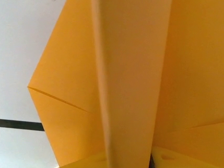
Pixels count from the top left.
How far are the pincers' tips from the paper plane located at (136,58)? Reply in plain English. The paper plane located at (136,58) is located 2.1 inches from the end effector's fingertips.
